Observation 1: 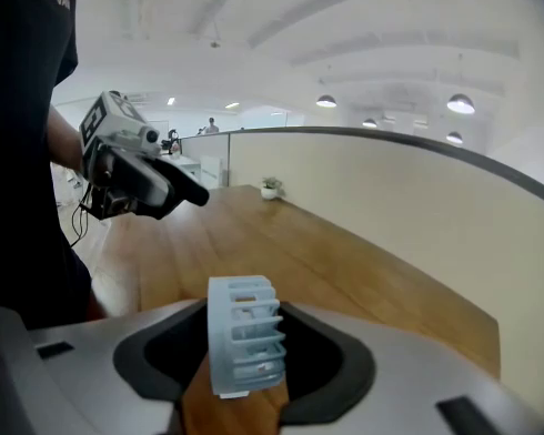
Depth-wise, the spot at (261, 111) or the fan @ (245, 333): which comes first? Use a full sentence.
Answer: When the spot at (261, 111) and the fan @ (245, 333) are compared by distance to the camera, the closer is the fan @ (245, 333).
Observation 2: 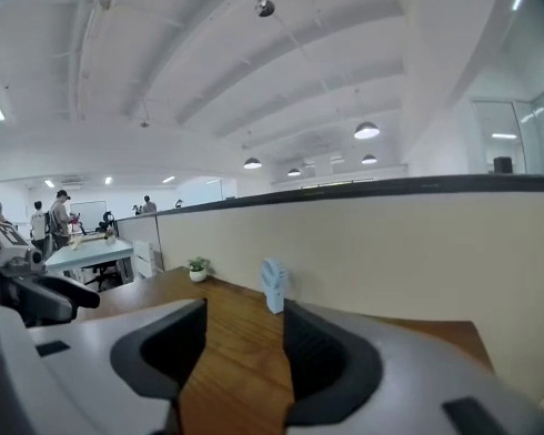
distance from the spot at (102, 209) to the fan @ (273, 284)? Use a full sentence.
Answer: A string stretched from the spot at (102, 209) to the fan @ (273, 284) would measure 5.84 m.
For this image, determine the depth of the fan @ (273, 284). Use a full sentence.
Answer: From where the picture was taken, the fan @ (273, 284) is about 0.36 m away.
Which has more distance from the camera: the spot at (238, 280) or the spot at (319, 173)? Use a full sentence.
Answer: For the spot at (319, 173) versus the spot at (238, 280), the deeper object is the spot at (319, 173).
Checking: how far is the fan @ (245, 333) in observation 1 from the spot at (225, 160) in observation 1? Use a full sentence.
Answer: The direct distance between the fan @ (245, 333) in observation 1 and the spot at (225, 160) in observation 1 works out to 1.11 m.
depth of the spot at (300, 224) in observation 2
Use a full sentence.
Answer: Seen from the camera, the spot at (300, 224) in observation 2 lies at a depth of 0.39 m.
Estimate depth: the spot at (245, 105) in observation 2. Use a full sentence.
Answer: The camera sees the spot at (245, 105) in observation 2 at a depth of 3.63 m.
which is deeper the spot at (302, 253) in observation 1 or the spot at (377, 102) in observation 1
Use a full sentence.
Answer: Checking the spot at (302, 253) in observation 1 against the spot at (377, 102) in observation 1, the farther from the camera turns out to be the spot at (377, 102) in observation 1.
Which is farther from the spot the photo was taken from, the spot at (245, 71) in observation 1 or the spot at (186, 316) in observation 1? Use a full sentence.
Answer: Comparing the spot at (186, 316) in observation 1 and the spot at (245, 71) in observation 1, the more distant object is the spot at (245, 71) in observation 1.
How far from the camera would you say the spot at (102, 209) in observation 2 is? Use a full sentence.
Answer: The spot at (102, 209) in observation 2 sits 3.46 m from the camera.
